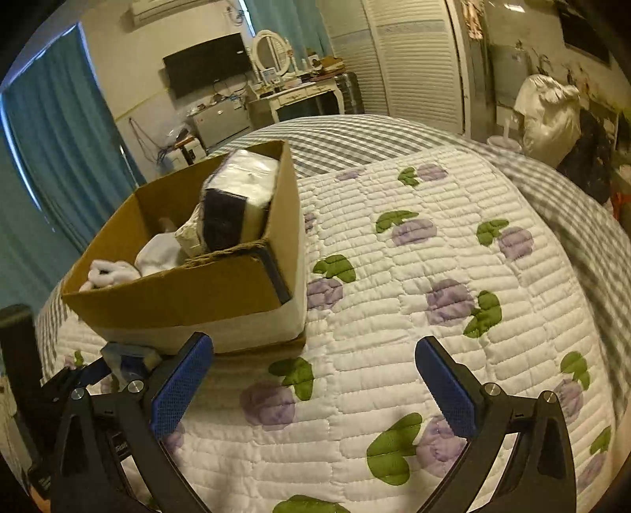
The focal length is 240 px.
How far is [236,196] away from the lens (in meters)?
0.14

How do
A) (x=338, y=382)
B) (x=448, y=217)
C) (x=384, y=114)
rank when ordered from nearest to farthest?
(x=338, y=382), (x=448, y=217), (x=384, y=114)

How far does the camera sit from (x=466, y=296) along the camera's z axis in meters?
0.17

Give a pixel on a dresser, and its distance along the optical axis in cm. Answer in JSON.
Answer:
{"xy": [299, 95], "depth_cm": 169.6}

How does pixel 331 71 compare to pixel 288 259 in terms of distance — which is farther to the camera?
pixel 331 71

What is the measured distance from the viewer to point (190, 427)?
150 mm

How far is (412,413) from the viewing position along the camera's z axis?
0.405 feet

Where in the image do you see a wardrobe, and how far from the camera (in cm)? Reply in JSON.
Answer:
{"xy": [414, 67], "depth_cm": 147.6}

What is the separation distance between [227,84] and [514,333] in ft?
7.87

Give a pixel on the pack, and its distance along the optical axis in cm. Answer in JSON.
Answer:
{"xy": [126, 359], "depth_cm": 15.0}

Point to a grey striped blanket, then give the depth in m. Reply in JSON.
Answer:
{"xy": [355, 138], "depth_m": 0.405}

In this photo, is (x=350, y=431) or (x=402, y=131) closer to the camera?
(x=350, y=431)

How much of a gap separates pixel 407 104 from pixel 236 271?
2.48 m

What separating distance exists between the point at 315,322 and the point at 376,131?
1.252ft

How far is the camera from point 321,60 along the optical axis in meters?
1.71

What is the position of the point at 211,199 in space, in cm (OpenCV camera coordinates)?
(-6.7, -4.2, 14.4)

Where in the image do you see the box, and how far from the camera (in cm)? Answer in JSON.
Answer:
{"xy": [189, 292], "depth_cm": 12.5}

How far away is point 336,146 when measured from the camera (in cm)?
40.3

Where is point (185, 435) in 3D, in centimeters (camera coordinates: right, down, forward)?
(-10.8, 14.2, 14.5)

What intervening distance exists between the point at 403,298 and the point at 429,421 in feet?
0.33

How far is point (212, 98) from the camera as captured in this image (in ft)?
4.91

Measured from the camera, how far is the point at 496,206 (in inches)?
8.66
